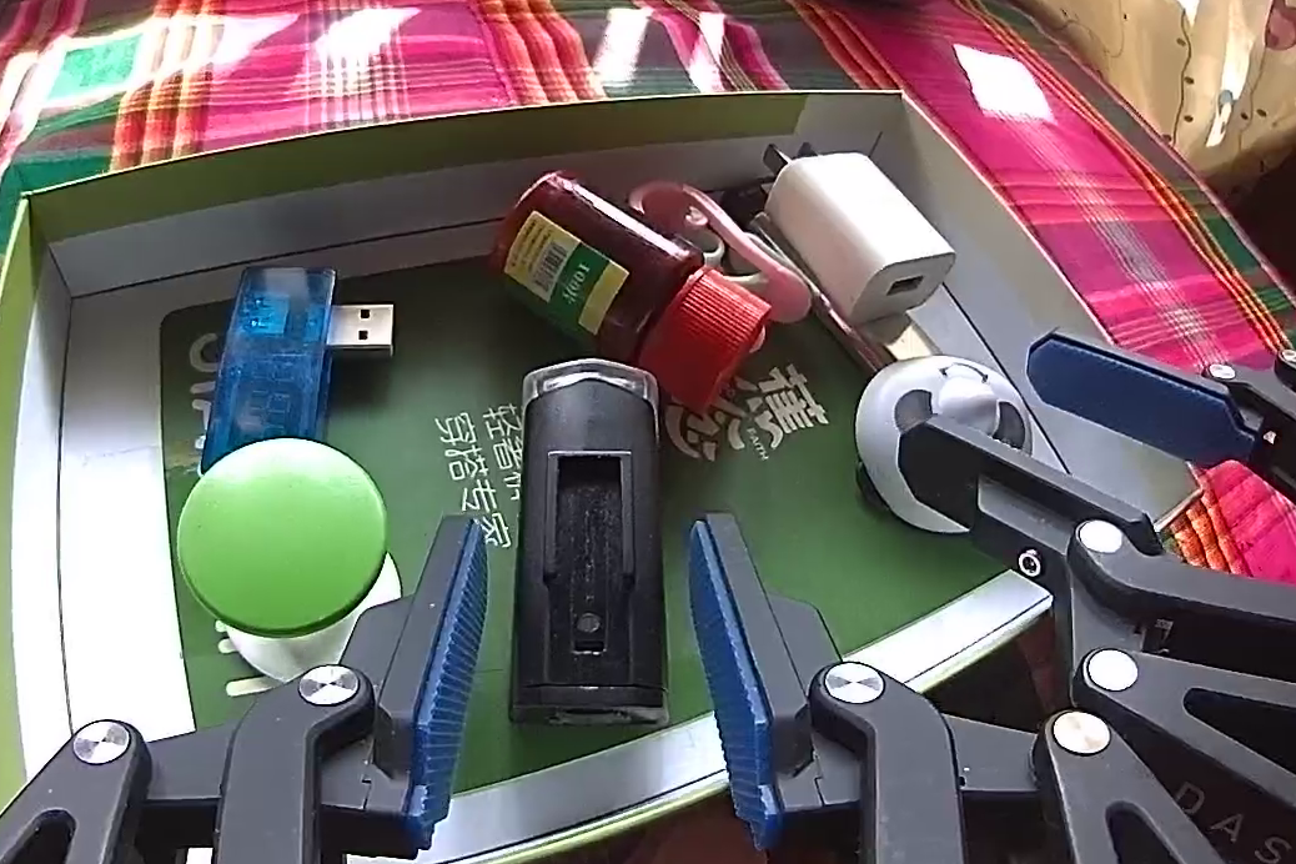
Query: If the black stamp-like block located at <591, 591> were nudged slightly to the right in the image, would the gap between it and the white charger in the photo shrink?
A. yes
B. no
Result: A
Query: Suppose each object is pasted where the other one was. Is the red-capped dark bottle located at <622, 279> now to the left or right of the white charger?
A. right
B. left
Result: A
